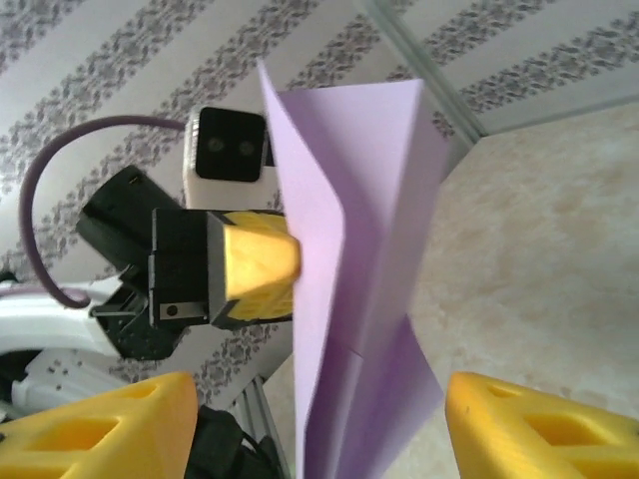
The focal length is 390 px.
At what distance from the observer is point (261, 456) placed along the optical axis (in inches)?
21.05

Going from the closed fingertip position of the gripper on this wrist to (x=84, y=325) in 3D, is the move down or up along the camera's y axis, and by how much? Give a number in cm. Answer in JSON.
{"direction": "down", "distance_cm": 3.6}

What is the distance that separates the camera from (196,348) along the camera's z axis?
0.786 metres

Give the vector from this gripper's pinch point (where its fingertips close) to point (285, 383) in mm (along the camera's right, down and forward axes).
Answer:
(-64, 220, 621)

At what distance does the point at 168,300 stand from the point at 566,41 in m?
0.699

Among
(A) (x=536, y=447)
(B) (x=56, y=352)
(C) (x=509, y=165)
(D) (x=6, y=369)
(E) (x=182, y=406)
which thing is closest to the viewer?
(A) (x=536, y=447)

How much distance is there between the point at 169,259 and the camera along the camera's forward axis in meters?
0.213

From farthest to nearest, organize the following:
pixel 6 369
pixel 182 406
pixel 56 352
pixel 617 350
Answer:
pixel 56 352, pixel 6 369, pixel 617 350, pixel 182 406

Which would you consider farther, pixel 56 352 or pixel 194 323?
pixel 56 352

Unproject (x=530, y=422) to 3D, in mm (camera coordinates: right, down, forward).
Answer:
(38, 32, 70)

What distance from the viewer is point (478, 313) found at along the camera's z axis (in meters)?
0.482

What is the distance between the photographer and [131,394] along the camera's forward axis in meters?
0.078

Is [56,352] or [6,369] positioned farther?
[56,352]

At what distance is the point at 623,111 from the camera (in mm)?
554

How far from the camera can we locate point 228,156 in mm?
230

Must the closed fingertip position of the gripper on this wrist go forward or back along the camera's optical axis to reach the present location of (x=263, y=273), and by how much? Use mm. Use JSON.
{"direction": "forward", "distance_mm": 69}

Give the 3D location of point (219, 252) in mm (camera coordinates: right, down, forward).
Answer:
(-46, 4, 181)

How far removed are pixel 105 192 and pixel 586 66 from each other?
704 mm

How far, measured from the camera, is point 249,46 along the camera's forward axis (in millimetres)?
761

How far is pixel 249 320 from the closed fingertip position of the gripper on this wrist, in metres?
0.114

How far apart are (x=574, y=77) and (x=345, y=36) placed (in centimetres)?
43.4

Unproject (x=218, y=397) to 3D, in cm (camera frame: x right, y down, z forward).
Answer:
(-21.0, 31.9, 81.0)

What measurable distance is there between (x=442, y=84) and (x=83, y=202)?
0.771 metres

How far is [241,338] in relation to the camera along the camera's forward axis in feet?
2.657

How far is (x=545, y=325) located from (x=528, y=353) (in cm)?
3.5

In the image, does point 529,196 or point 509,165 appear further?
point 509,165

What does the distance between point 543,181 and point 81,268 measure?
0.800 m
